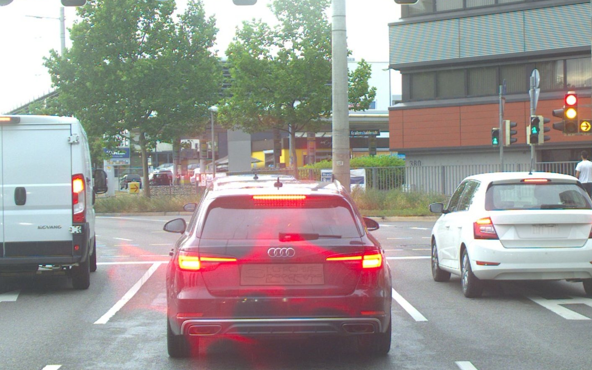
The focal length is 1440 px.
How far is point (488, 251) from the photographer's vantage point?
1616 centimetres

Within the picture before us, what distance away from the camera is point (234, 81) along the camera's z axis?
2529 inches

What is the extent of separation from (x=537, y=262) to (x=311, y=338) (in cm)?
595

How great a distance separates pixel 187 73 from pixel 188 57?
1.37m

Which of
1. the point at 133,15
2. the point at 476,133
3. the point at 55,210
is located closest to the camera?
the point at 55,210

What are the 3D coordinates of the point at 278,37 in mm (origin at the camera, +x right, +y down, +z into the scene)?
(-655, -5489, 53903)

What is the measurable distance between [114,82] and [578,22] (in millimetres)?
19936

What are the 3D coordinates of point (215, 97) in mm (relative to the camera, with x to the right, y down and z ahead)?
(-3511, -3799, 62406)

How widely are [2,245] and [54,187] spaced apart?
953 millimetres

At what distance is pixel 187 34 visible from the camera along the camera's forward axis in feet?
197

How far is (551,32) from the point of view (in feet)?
204

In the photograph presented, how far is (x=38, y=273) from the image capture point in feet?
61.0

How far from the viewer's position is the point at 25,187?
17735mm

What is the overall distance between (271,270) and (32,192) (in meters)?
7.73

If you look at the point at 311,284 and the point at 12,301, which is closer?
the point at 311,284

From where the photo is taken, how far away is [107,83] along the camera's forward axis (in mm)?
59015

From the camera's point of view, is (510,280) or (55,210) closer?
(510,280)

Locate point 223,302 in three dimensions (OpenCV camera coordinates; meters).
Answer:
(-0.54, 0.87, 10.62)

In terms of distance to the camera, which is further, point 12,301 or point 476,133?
point 476,133

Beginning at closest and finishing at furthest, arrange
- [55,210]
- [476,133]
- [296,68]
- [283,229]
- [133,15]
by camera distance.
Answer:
[283,229] → [55,210] → [296,68] → [133,15] → [476,133]

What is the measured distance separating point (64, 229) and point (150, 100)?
1625 inches

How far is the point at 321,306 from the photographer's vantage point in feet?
34.7

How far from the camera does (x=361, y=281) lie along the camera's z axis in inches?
420
